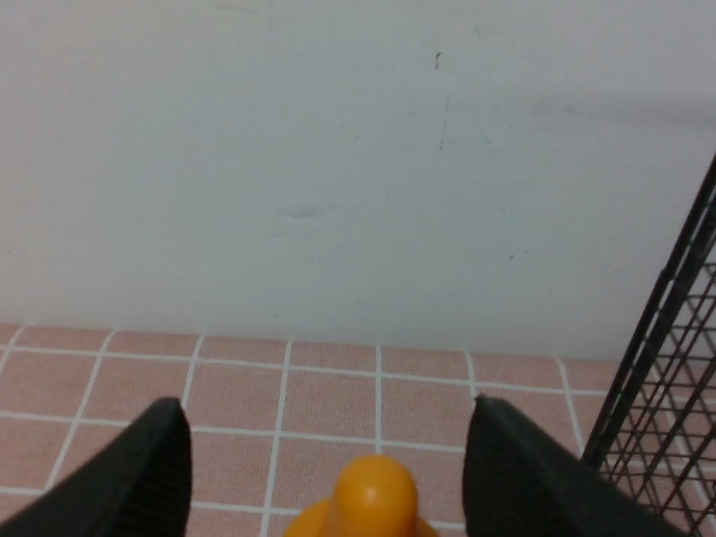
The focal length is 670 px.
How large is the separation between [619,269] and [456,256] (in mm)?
79

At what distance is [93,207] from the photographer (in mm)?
315

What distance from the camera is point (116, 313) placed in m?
0.359

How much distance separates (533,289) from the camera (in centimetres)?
34.5

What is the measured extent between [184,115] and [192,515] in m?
0.171

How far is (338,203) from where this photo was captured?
0.312 m

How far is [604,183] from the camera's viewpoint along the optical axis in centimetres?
30.5

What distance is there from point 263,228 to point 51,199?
0.330ft

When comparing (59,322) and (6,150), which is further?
(59,322)

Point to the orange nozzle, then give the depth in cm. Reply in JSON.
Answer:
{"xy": [374, 493], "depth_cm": 9.0}

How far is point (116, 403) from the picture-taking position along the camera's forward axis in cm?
32.8

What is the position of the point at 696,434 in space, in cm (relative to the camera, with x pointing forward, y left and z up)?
(34.3, -16.6, -8.2)

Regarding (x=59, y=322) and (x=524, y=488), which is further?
(x=59, y=322)

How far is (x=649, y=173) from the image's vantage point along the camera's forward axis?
0.301 meters

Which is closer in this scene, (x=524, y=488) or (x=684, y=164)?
(x=524, y=488)

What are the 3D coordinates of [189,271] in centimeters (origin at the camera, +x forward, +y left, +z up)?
(34.0, 8.6, -0.2)

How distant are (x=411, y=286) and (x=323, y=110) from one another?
106 mm

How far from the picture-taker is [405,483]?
92 mm
